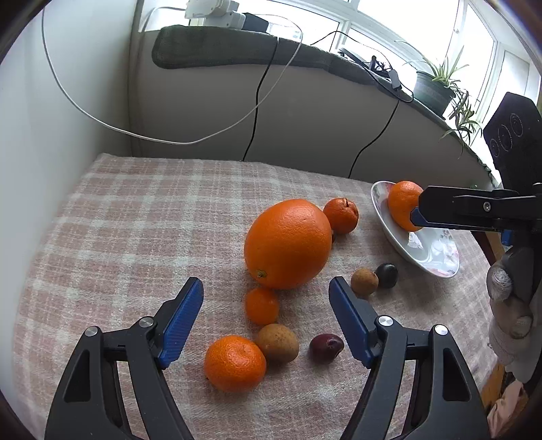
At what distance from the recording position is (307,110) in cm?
35.3

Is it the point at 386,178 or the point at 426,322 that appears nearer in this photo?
the point at 426,322

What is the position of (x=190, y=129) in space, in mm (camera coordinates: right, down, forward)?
(-147, -184, 353)

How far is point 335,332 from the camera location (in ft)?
0.485

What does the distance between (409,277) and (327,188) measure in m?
0.170

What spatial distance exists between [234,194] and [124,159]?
167 millimetres

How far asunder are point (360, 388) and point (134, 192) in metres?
0.288

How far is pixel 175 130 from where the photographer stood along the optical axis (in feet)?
1.147

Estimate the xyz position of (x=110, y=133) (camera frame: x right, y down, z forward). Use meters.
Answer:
(-0.268, -0.157, 0.257)

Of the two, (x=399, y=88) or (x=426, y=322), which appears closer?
(x=426, y=322)

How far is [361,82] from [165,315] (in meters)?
0.467

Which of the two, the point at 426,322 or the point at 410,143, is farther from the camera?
the point at 410,143

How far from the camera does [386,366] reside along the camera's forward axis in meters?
0.047

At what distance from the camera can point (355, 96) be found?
1.110ft

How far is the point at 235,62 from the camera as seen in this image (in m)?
0.273

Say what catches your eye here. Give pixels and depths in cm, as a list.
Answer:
- big orange [288,242]: 13.4 cm
- pink checked cloth [135,237]: 16.3 cm
- tiny orange fruit [261,305]: 13.7 cm

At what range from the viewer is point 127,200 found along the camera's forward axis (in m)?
0.188

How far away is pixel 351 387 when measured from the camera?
0.371 ft
